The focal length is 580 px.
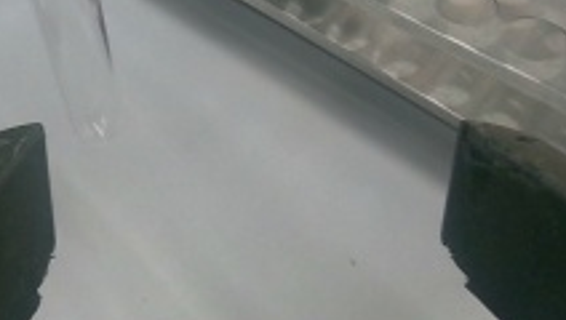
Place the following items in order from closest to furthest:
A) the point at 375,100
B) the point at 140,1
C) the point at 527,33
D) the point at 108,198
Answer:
the point at 527,33 → the point at 108,198 → the point at 375,100 → the point at 140,1

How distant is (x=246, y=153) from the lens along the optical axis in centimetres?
21.3

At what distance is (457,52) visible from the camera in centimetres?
18.8

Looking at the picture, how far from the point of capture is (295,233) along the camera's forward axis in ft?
0.640

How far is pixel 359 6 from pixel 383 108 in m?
0.041

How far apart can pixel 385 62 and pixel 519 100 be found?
0.048 meters

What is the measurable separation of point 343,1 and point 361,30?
0.013 meters

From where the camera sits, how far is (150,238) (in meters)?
0.193

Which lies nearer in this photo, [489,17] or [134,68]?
[489,17]

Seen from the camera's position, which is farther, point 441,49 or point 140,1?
point 140,1

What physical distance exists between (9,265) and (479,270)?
0.073 metres

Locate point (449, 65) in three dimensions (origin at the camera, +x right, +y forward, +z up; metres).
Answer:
(0.054, 0.199, 0.031)

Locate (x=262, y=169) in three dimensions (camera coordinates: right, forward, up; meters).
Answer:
(-0.008, 0.209, -0.003)

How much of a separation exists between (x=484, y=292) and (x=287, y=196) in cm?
11.0

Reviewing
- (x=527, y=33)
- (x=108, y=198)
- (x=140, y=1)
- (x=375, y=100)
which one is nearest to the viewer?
(x=527, y=33)

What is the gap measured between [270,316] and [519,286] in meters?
0.101

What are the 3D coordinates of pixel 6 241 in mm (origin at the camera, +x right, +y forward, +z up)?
(-39, 78, -12)

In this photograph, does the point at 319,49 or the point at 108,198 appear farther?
the point at 319,49

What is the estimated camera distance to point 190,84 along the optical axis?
233 millimetres

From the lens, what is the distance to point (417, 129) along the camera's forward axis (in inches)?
8.64

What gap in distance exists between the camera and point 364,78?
23.4 centimetres

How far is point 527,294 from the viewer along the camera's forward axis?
0.289 feet

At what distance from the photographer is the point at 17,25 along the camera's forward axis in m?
0.254
